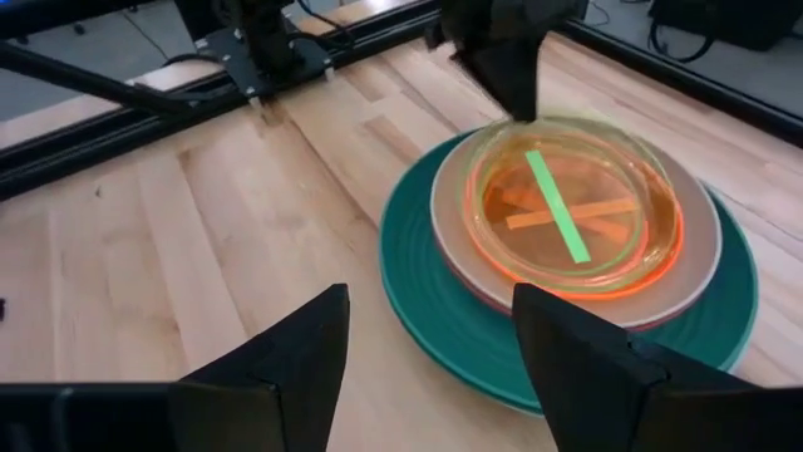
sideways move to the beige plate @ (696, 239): Right 19.5 cm
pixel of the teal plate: (414, 263)
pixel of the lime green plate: (629, 142)
